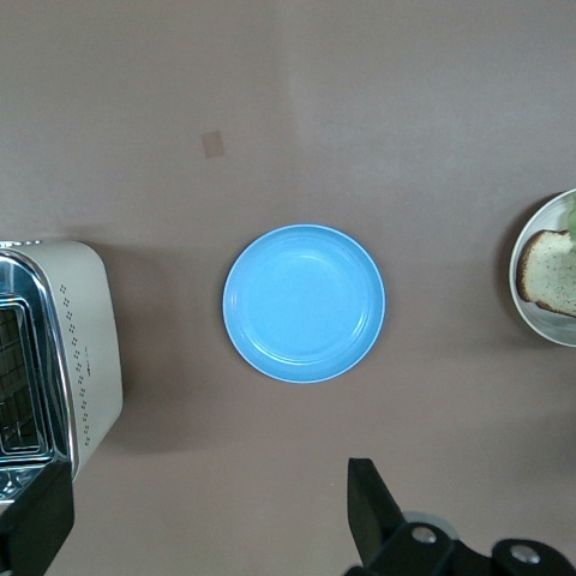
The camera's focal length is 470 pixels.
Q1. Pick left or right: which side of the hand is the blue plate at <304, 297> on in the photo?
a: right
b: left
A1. a: right

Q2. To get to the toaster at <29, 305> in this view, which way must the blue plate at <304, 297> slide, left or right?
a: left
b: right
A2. a: left

